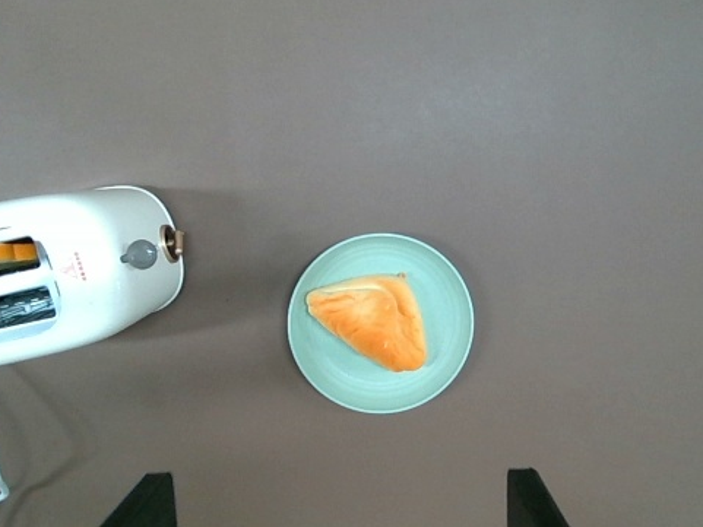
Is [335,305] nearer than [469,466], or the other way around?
[335,305]

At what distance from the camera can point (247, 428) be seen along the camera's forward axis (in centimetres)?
64.7

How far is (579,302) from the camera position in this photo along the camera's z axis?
617mm

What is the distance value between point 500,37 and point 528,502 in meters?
0.558

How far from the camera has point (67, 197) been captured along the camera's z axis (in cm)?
47.0

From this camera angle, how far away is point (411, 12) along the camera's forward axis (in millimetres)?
579

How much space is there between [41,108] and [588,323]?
0.632 meters

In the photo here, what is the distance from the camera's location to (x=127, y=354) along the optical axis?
637 mm

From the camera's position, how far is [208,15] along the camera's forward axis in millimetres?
584

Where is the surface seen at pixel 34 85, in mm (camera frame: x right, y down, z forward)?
(-327, -184, 598)

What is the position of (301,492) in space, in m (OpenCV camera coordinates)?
(-0.058, 0.269, 0.657)

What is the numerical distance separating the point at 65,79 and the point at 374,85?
32.0cm

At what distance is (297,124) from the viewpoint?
598 mm

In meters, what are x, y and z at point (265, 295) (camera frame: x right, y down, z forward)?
(-0.094, 0.036, 0.624)

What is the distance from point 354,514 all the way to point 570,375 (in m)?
0.301

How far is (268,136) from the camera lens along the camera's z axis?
0.600 metres

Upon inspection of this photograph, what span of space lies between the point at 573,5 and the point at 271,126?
339 millimetres

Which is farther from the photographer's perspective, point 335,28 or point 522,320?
point 522,320

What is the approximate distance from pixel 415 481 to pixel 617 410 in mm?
249

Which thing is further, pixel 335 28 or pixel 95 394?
pixel 95 394

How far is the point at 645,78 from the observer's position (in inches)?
22.91
